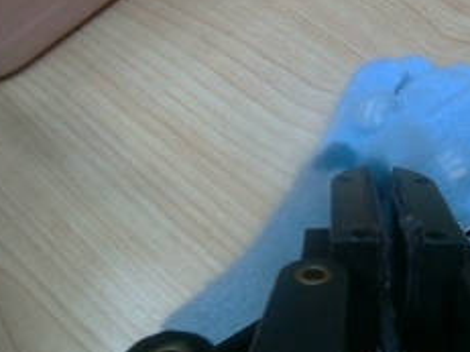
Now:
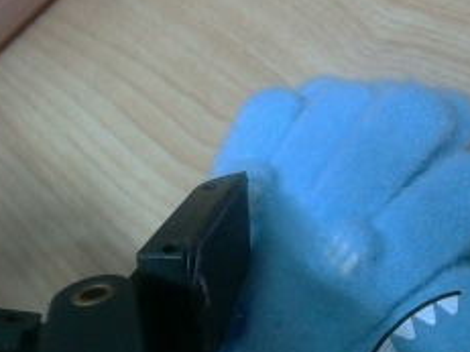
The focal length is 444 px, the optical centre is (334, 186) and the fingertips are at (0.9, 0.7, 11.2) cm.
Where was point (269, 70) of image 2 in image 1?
[355, 53]
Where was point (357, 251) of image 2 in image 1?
[464, 167]
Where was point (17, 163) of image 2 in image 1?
[119, 112]
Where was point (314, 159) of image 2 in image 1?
[429, 103]
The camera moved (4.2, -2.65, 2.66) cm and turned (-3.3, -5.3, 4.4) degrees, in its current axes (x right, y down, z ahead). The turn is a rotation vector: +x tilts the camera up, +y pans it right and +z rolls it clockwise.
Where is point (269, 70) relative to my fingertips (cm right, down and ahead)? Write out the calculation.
In image 1: (355, 53)
Lens distortion: small
Corrected for the turn = (355, 53) rotated by (3.3, 5.3, -4.4) degrees = (386, 21)
Shift in x = 386 − 269 = 117 px
Pixels from centre = 386 − 334 = 52 px
Depth = (focal length × move right − pixels from centre × move ahead) / shift = (444 × 4.2 − 52 × 2.66) / 117 = (1864.8 − 138.32) / 117 = 1726.48 / 117 = 14.8 cm
Right of the camera = (x − centre x) × depth / focal length = (269 − 334) × 14.8 / 444 = -2.2 cm
Down from the camera = (y − centre y) × depth / focal length = (70 − 186) × 14.8 / 444 = -3.9 cm
Offset = (right, down, depth) − fingertips = (-2.2, -3.9, 14.8) − (0.9, 0.7, 11.2) = (-3.1, -4.6, 3.6) cm
Would closing now pinch that exact spot? no
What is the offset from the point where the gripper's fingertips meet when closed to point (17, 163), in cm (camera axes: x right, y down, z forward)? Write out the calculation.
In image 1: (119, 112)
Lens distortion: small
Corrected for the turn = (119, 112) rotated by (3.3, 5.3, -4.4) degrees = (160, 104)
Shift in x = 160 − 17 = 143 px
Pixels from centre = 160 − 334 = -174 px
Depth = (focal length × move right − pixels from centre × move ahead) / shift = (444 × 4.2 − (-174) × 2.66) / 143 = (1864.8 − (-462.84)) / 143 = 2327.64 / 143 = 16.3 cm
Right of the camera = (x − centre x) × depth / focal length = (17 − 334) × 16.3 / 444 = -11.6 cm
Down from the camera = (y − centre y) × depth / focal length = (163 − 186) × 16.3 / 444 = -0.8 cm
Offset = (right, down, depth) − fingertips = (-11.6, -0.8, 16.3) − (0.9, 0.7, 11.2) = (-12.5, -1.5, 5.1) cm
Would closing now pinch that exact spot? no
